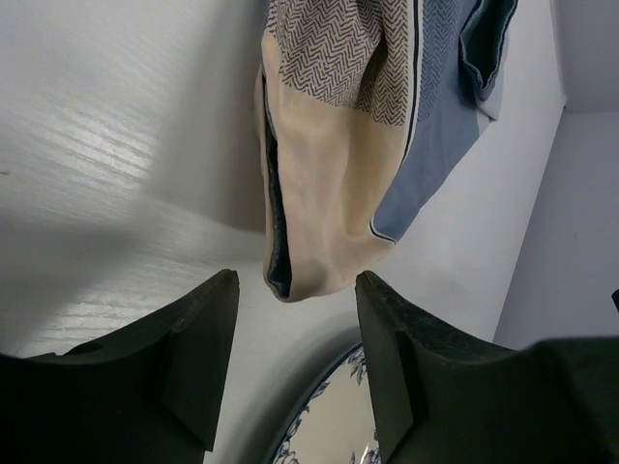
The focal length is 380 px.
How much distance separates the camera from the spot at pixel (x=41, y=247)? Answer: The spot at pixel (x=41, y=247) appears at a camera distance of 126 millimeters.
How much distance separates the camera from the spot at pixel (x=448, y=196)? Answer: The spot at pixel (x=448, y=196) appears at a camera distance of 377 millimeters.
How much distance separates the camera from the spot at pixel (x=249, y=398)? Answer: The spot at pixel (x=249, y=398) appears at a camera distance of 219 millimeters.
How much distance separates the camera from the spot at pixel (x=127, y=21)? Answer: The spot at pixel (x=127, y=21) appears at a camera distance of 130 millimeters.
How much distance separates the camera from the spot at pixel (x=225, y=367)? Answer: The spot at pixel (x=225, y=367) appears at a camera distance of 129 millimeters.
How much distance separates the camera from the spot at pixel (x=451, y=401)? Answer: The spot at pixel (x=451, y=401) appears at a camera distance of 53 millimeters.
